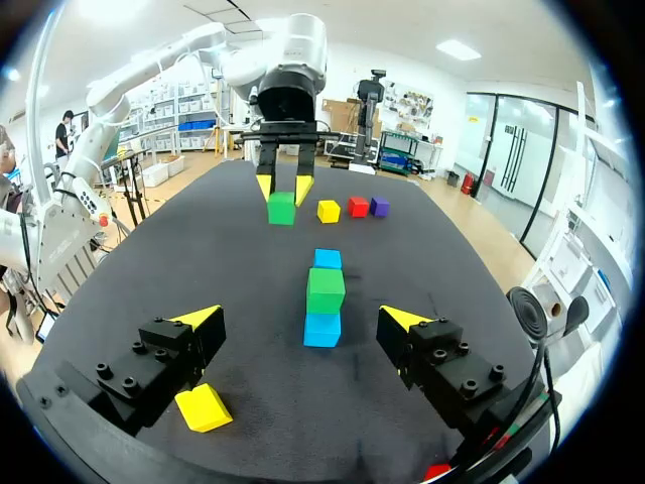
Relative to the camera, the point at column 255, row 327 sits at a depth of 0.2 m.
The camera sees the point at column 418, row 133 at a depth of 3.8 m.
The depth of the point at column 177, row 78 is 3.1 m.
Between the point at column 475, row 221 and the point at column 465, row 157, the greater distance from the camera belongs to the point at column 465, row 157.
